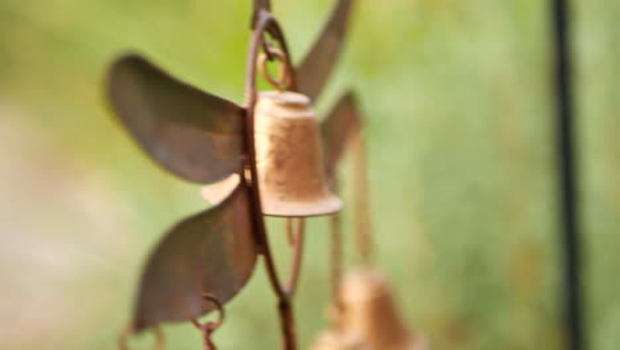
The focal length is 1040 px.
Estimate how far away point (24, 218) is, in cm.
44.2
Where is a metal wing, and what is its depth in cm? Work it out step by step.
Location: (198, 263)
Edges: (135, 330), (249, 203)
Size in pixels = √((249 − 135)² + (330 − 203)²) = 171 px
True size ≈ 4.6 cm
Distance = focal length × true size / size in pixels = 1040 × 4.6 / 171 = 28.0 cm
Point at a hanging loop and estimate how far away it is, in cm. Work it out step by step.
Location: (282, 68)
Edges: (265, 41), (286, 89)
Size in pixels = √((286 − 265)² + (89 − 41)²) = 52 px
True size ≈ 1.7 cm
Distance = focal length × true size / size in pixels = 1040 × 1.7 / 52 = 34.0 cm
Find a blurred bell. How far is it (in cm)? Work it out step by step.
Location: (290, 157)
Edges: (276, 92), (304, 215)
Size in pixels = √((304 − 276)² + (215 − 92)²) = 126 px
True size ≈ 3.9 cm
Distance = focal length × true size / size in pixels = 1040 × 3.9 / 126 = 32.2 cm
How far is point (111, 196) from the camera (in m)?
0.479
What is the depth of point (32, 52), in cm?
44.7
